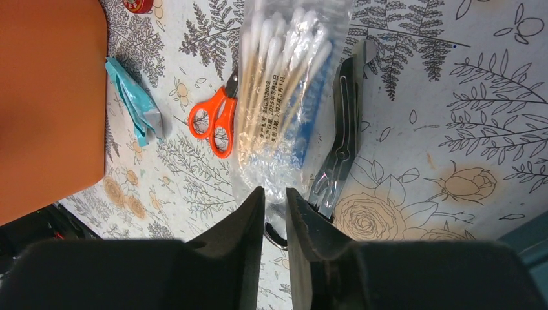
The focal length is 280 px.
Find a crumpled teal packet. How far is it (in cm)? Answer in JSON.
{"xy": [132, 97], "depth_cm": 21.5}
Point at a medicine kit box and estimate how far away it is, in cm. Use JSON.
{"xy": [52, 97], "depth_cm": 21.2}
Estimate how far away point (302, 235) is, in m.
0.082
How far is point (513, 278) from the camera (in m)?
0.030
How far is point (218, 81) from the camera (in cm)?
18.1
